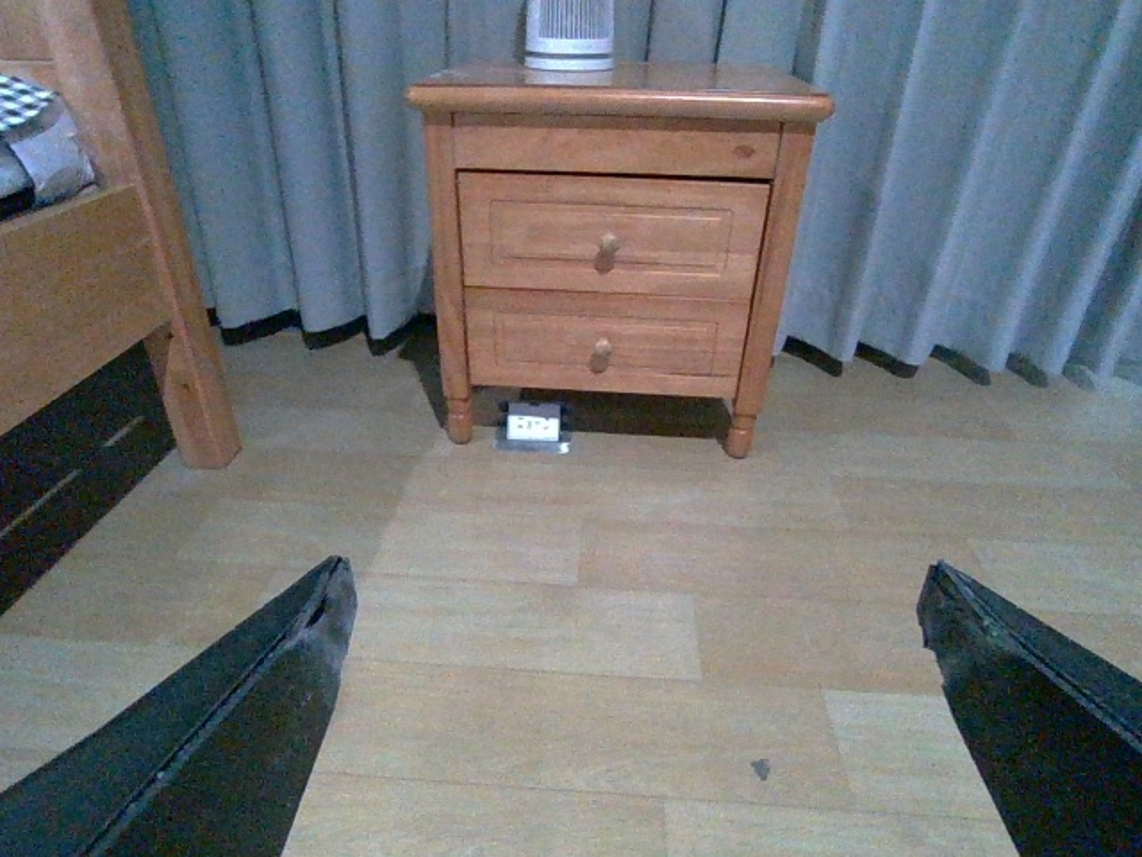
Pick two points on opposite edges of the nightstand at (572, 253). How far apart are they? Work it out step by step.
True size ≈ 44.5 cm
Edge pixels: (433, 246), (788, 264)
Size in pixels = √((788 - 433)² + (264 - 246)²) = 355 px
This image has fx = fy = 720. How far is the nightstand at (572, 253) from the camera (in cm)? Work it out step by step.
Depth = focal length × true size / size in pixels = 720 × 44.5 / 355 = 90.3 cm
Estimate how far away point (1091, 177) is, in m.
1.099
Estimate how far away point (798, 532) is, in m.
0.931
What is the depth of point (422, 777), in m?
0.620
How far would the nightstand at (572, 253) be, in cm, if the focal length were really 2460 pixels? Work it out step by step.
Depth = focal length × true size / size in pixels = 2460 × 44.5 / 355 = 308.4 cm
